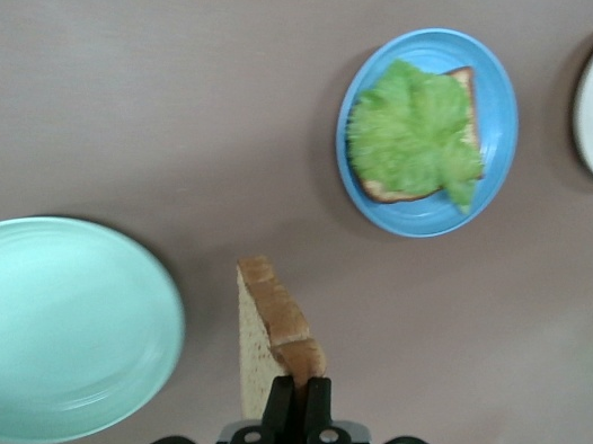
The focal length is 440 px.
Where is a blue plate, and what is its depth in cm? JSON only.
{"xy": [435, 51], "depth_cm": 42.0}
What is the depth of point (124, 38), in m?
0.334
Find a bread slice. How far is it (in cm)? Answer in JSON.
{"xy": [373, 187], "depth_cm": 41.9}
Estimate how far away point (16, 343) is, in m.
0.360
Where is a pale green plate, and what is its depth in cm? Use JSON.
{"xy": [74, 316], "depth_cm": 37.1}
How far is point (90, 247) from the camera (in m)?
0.357
